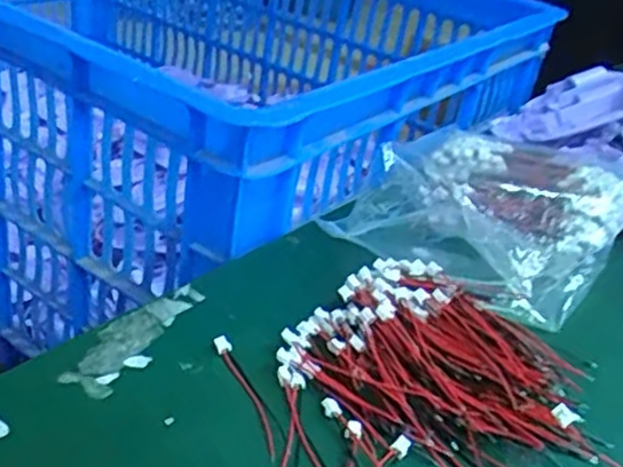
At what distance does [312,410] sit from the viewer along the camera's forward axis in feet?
0.985

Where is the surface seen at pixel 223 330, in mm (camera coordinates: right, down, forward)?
(-40, 44, 335)

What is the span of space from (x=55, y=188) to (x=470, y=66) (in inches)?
12.17

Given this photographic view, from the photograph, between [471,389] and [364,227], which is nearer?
[471,389]

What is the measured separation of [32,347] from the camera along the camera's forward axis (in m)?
0.594

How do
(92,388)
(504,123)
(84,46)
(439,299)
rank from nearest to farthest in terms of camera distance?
(92,388) < (439,299) < (84,46) < (504,123)

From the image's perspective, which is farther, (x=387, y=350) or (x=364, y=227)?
(x=364, y=227)

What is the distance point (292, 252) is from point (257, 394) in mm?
118

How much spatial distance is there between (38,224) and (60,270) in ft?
0.123

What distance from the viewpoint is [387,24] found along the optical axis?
764 millimetres

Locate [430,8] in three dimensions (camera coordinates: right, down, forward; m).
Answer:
(0.117, -0.223, 0.746)

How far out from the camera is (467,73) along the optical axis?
0.558 m

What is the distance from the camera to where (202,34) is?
924mm

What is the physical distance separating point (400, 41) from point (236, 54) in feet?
0.748

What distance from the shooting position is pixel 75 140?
18.32 inches

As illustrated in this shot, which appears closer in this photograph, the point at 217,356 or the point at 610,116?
the point at 217,356

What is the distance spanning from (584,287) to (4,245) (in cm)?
41.0

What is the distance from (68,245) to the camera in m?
0.504

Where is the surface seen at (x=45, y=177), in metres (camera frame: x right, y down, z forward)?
(-0.181, -0.038, 0.497)

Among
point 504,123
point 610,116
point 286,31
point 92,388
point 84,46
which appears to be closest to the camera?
point 92,388

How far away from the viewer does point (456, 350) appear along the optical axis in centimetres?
32.5

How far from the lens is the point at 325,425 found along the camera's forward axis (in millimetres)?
295

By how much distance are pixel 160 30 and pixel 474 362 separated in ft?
2.500
